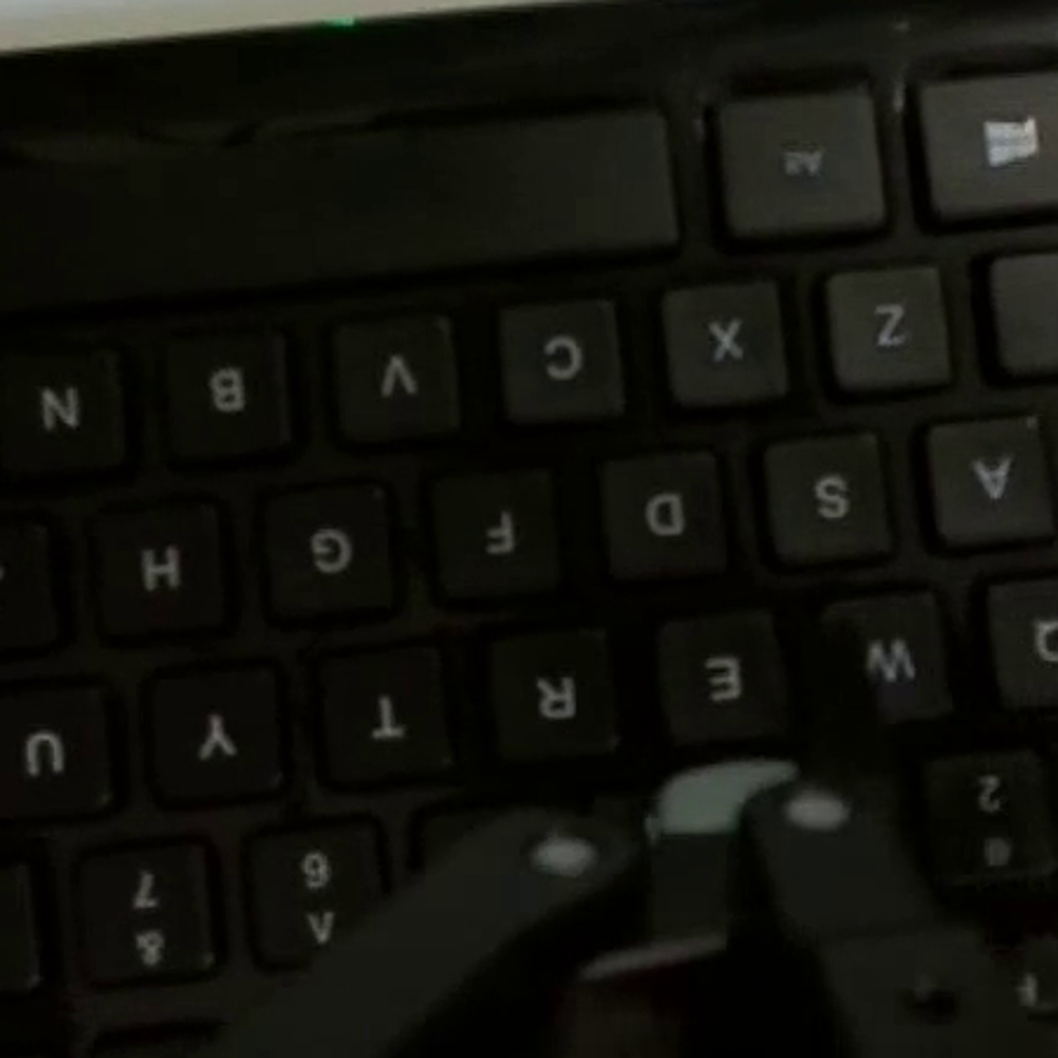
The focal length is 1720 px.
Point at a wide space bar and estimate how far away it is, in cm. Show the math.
Pixel: (426, 198)
Opposite edges: (158, 146), (172, 298)
Size in the image = sqrt((172 - 158)^2 + (298 - 146)^2) = 153 px
Physical size: about 1.8 cm
Depth = focal length * physical size / size in the image = 1720 * 1.8 / 153 = 20.2 cm
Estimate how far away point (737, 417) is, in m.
0.199
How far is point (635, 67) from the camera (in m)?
0.203
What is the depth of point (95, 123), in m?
0.201
